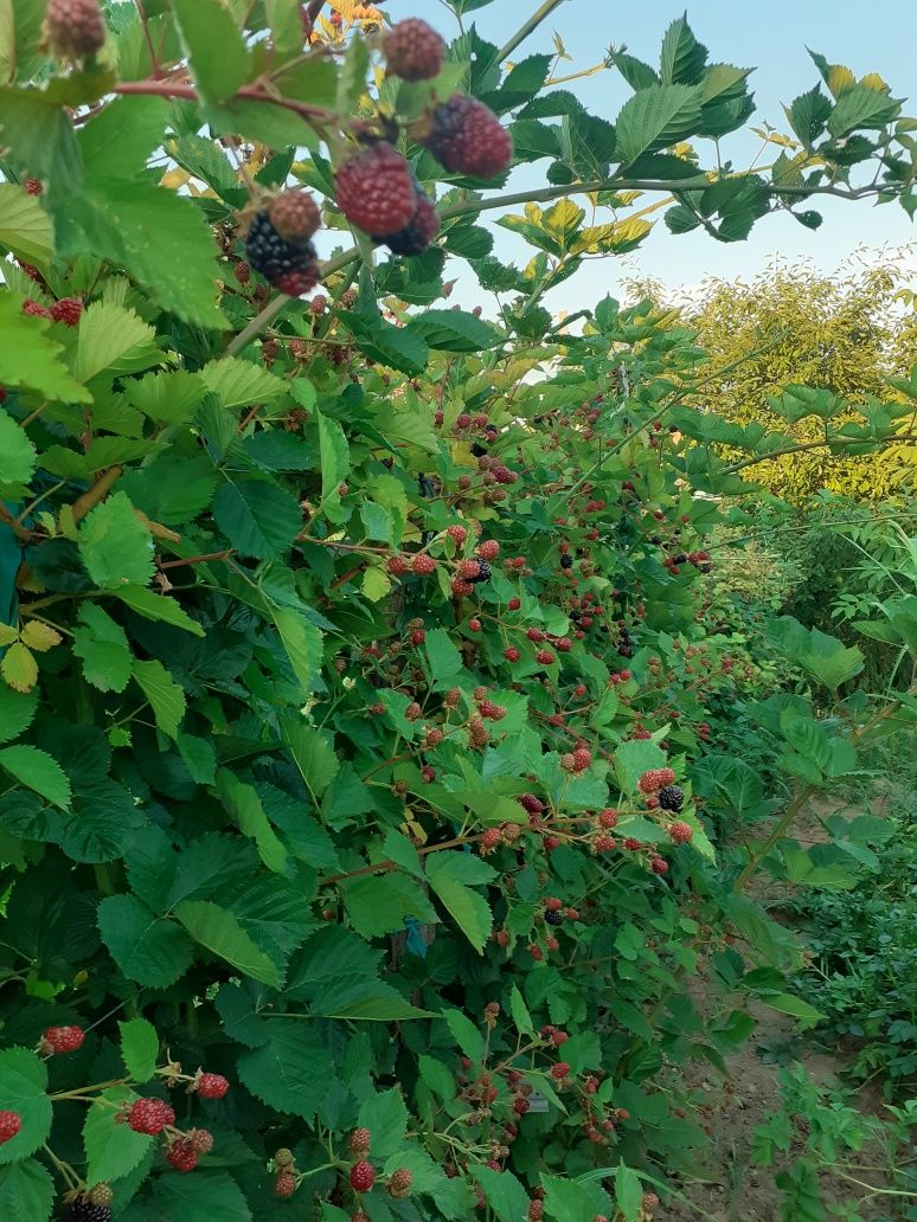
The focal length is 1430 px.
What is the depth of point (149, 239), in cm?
39.5
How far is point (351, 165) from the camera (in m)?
0.385
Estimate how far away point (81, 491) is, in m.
0.674
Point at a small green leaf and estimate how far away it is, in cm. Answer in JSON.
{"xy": [226, 940], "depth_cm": 61.1}
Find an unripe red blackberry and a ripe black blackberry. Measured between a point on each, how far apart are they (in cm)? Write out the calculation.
Unripe red blackberry: at (377, 191), depth ~ 38.3 cm
Ripe black blackberry: at (468, 139), depth ~ 38.9 cm
Gap in the image plane ~ 2.9 cm
Depth gap = 38.9 - 38.3 = 0.6 cm
Distance = sqrt(gap in the image plane**2 + depth gap**2) = sqrt(2.9**2 + 0.6**2) = 3.0 cm
